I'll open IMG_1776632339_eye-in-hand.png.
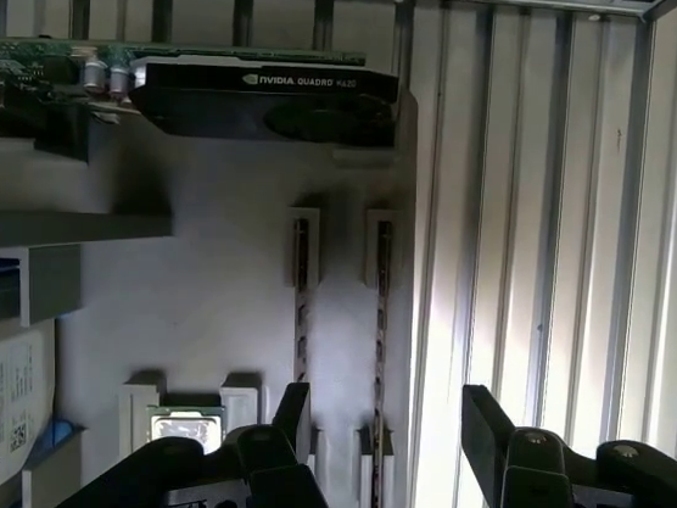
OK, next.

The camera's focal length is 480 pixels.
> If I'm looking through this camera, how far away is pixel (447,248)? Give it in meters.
0.235 m
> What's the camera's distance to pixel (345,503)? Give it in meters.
0.239 m
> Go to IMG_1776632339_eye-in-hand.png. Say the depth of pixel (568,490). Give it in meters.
0.082 m
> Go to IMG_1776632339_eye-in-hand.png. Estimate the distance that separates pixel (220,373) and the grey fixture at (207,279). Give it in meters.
0.046 m
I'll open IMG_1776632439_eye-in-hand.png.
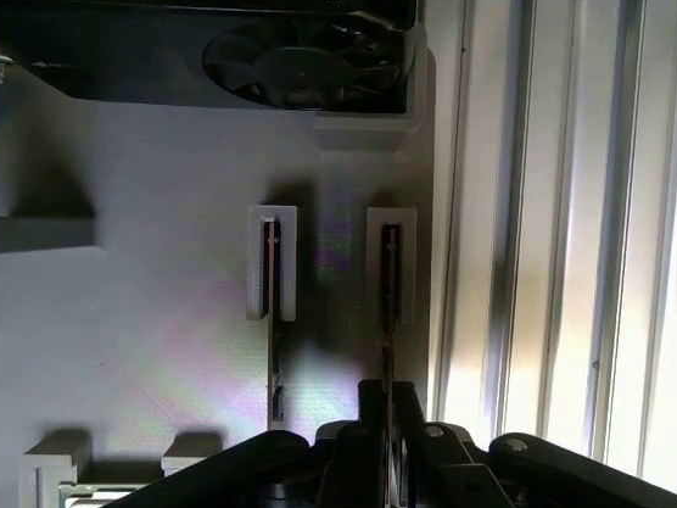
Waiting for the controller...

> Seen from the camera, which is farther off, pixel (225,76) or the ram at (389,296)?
The ram at (389,296)
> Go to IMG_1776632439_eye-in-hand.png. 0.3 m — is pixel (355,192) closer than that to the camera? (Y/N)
Y
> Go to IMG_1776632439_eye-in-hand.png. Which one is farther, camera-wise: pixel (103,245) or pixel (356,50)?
Pixel (103,245)
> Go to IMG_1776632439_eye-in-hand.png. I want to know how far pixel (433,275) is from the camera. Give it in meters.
0.171 m
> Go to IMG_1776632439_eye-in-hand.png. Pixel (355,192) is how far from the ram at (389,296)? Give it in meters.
0.039 m
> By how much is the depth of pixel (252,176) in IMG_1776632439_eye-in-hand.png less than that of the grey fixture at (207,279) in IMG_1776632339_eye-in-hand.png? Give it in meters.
0.068 m
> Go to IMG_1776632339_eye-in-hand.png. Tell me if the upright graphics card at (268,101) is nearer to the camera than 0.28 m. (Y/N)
Y
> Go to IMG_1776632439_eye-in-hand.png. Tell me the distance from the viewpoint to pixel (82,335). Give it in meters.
0.169 m
